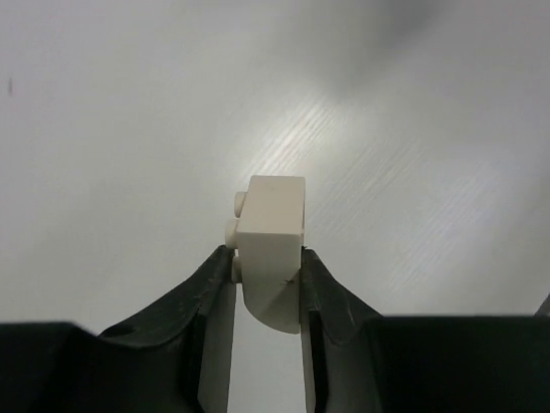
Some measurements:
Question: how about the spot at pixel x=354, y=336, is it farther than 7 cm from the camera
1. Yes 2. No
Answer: 2

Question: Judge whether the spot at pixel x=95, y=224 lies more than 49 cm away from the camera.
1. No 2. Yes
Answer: 1

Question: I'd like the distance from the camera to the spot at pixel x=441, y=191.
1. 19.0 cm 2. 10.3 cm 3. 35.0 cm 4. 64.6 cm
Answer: 3

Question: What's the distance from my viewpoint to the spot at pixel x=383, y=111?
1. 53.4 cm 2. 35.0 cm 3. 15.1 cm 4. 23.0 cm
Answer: 2

